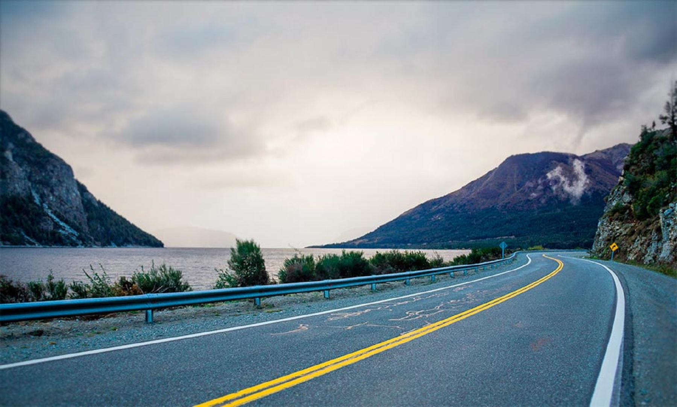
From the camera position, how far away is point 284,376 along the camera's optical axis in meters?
4.43

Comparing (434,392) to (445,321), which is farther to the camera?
(445,321)

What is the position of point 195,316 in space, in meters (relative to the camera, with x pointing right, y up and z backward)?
(-3.65, -2.88, -8.75)

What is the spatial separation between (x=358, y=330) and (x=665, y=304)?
911cm

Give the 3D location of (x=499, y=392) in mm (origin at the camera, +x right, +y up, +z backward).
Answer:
(1899, -2230, -4043)

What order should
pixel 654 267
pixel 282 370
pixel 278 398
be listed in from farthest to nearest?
pixel 654 267 > pixel 282 370 > pixel 278 398

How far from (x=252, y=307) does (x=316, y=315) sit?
254 cm

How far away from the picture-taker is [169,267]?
1312 centimetres

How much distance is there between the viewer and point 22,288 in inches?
389

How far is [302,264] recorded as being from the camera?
15594mm

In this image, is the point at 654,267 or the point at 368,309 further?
the point at 654,267

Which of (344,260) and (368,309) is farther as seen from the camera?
(344,260)

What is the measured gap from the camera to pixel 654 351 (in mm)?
5359

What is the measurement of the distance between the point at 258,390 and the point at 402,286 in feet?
41.1

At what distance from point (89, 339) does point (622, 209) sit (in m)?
57.0

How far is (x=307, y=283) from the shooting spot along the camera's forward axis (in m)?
11.2

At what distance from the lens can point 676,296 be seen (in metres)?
11.1

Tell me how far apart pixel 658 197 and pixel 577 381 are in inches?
1539

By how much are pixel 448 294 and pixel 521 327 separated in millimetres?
4970

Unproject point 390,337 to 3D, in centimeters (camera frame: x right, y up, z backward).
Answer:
(97, -248, -635)

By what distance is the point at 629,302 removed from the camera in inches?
405

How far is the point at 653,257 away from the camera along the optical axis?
27125mm

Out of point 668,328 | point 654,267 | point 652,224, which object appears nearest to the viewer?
point 668,328
